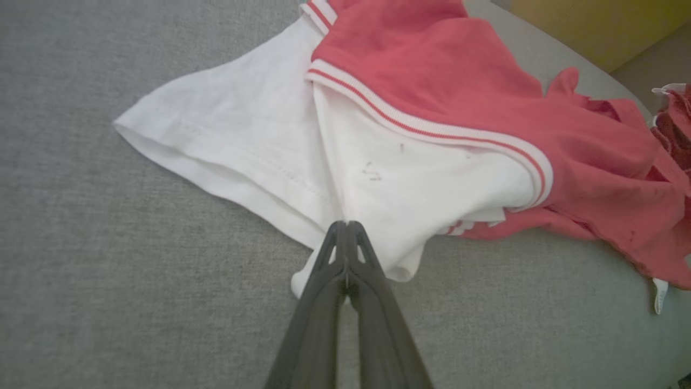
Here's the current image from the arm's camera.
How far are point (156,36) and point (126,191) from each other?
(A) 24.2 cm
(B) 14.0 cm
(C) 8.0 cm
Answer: C
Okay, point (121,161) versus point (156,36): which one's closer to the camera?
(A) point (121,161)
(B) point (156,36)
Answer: A
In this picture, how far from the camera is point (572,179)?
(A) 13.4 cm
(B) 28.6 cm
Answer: A
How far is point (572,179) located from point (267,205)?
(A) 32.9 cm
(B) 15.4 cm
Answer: B
